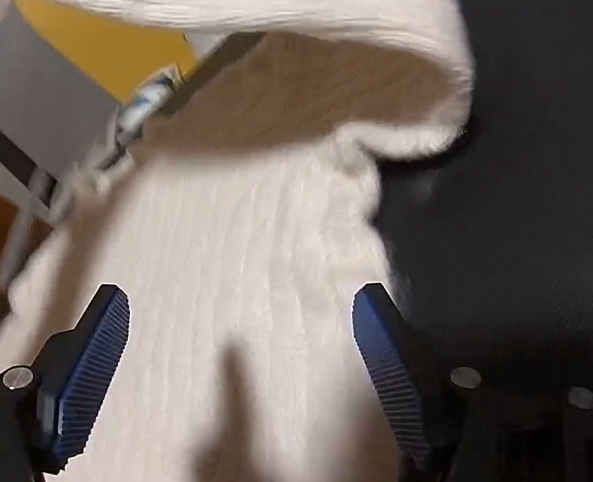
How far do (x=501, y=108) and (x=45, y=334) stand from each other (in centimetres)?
41.0

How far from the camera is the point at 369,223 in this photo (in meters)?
0.167

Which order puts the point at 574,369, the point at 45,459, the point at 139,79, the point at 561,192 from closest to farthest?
the point at 45,459 → the point at 574,369 → the point at 561,192 → the point at 139,79

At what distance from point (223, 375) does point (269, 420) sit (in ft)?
0.121

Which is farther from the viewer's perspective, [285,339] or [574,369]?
[285,339]

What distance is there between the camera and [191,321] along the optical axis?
8.49 inches

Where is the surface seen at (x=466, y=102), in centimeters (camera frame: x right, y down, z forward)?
(6.3, -4.8, 14.1)

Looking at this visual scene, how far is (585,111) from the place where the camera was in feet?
0.394

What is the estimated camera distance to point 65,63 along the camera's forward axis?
919 mm

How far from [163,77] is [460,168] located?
3.044 ft

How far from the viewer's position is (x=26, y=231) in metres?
0.987

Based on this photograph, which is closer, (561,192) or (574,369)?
(574,369)

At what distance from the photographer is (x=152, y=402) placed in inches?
8.12

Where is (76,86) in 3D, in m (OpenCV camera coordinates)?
(-0.571, -0.394, 0.964)

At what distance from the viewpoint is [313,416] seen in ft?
0.465

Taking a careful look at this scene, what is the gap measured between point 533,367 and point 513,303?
21mm

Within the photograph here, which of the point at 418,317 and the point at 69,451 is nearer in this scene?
the point at 69,451

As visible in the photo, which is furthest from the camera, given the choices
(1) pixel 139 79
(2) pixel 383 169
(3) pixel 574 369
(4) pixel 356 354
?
(1) pixel 139 79

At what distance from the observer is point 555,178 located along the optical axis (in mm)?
121

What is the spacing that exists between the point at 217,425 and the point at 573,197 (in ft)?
0.519

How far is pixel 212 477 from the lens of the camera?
15.6 centimetres

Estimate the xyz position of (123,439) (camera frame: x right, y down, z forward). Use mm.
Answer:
(-90, 113, 206)

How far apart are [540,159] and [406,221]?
55mm
